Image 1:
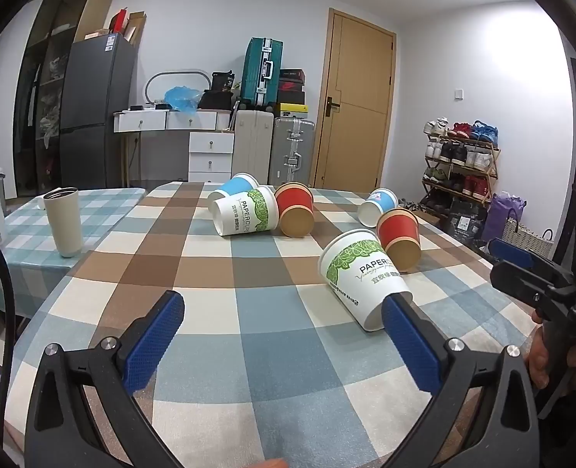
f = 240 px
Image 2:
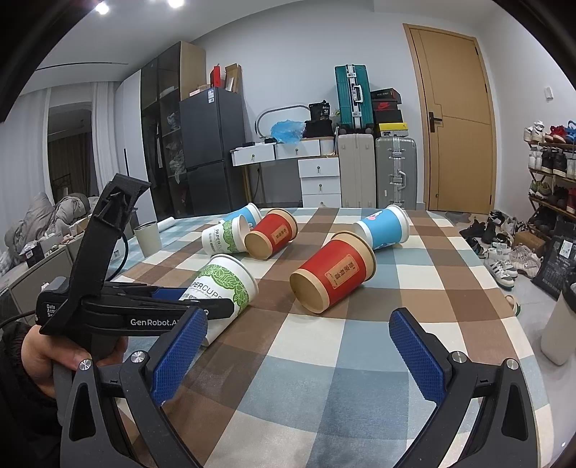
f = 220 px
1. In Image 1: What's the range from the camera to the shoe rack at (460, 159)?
Close to 1.50 metres.
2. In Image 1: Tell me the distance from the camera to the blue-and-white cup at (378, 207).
The camera is 0.45 metres from the blue-and-white cup at (378, 207).
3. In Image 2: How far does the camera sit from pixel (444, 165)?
Maybe 1.94 metres.
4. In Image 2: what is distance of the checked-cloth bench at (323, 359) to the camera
Somewhere near 0.18 metres.
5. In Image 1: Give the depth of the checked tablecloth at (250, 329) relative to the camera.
Its depth is about 0.20 metres.
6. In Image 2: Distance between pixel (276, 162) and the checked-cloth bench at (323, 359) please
Straight line: 2.51 metres.
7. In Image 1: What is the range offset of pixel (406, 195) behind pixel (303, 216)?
Around 2.22 metres, I think.
